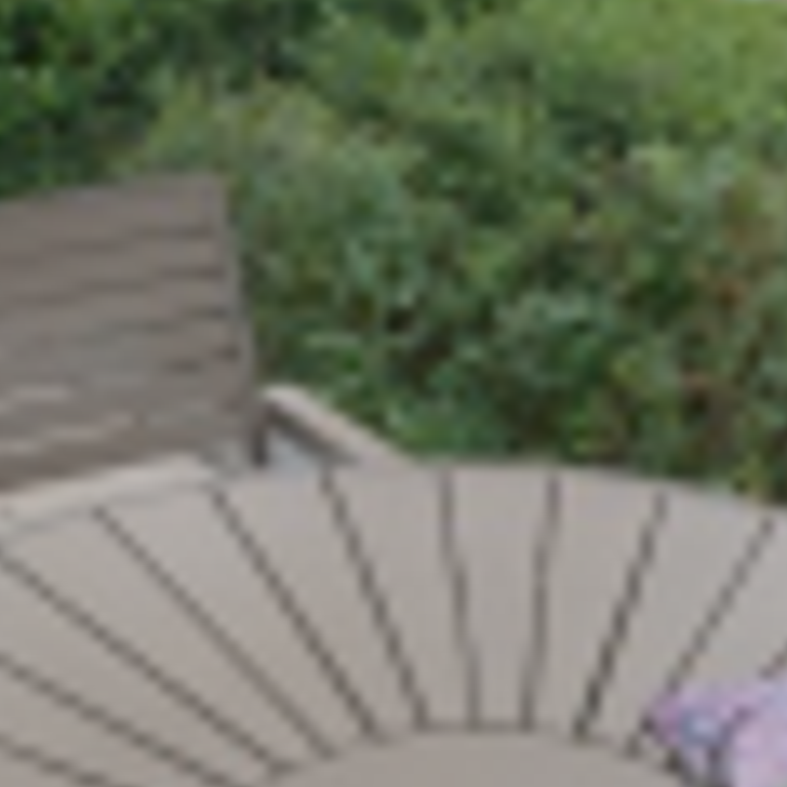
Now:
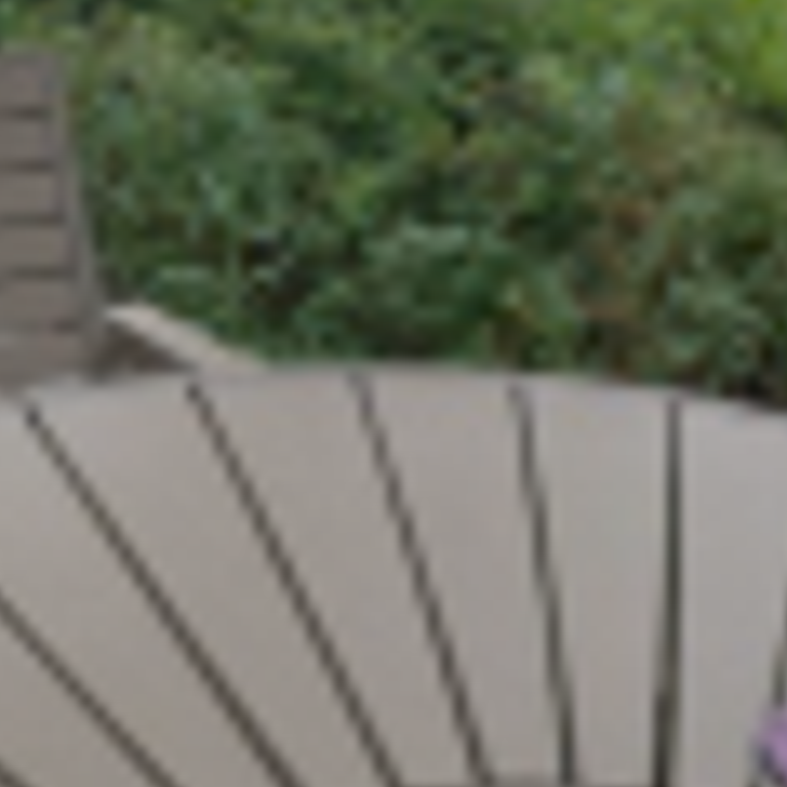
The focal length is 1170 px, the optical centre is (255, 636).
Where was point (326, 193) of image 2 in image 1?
[461, 262]
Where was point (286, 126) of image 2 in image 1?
[424, 206]
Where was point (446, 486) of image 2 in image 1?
[485, 550]
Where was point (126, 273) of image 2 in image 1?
[278, 339]
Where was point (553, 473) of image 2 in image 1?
[559, 541]
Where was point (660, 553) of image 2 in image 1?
[618, 596]
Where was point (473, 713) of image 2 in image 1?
[474, 688]
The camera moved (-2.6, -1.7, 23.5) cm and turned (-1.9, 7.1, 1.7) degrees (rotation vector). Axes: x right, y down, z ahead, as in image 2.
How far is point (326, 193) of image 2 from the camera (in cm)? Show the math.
In image 1: (461, 262)
Lens distortion: too large to triangulate
Depth ≈ 224.3 cm
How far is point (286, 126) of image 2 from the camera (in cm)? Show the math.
In image 1: (424, 206)
Lens distortion: too large to triangulate
Depth ≈ 226.1 cm
